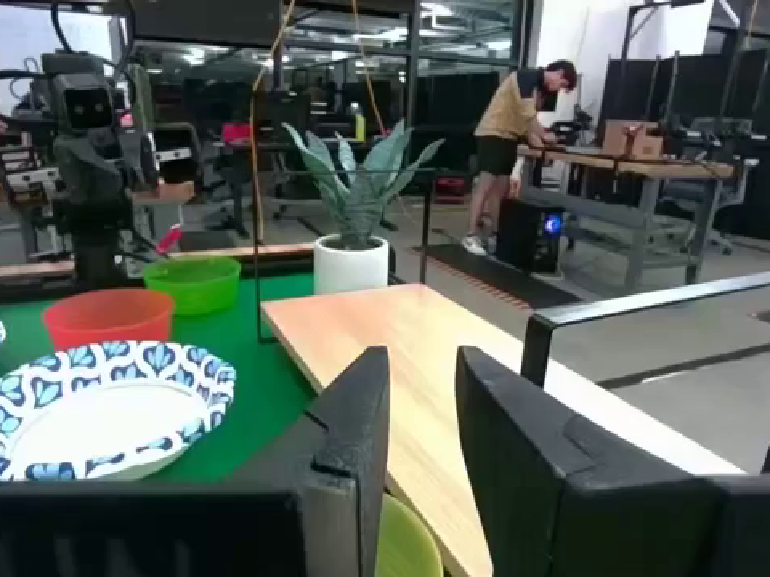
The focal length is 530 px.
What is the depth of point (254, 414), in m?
0.428
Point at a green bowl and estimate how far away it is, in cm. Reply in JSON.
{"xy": [196, 286], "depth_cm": 61.6}
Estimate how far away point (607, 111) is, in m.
4.104
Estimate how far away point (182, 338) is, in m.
0.563
